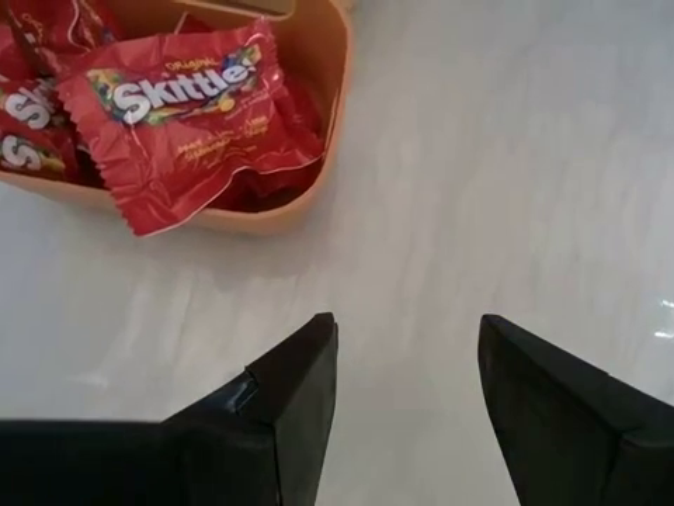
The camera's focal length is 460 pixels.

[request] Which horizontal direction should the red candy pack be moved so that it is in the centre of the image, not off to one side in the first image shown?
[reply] Right.
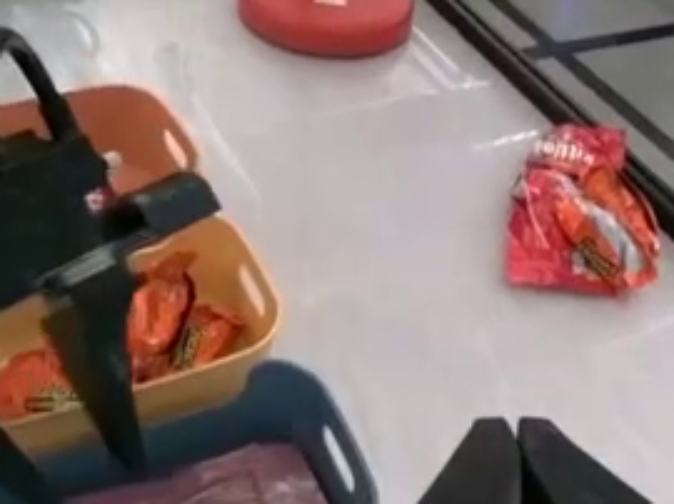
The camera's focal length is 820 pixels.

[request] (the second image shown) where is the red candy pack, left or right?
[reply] Right.
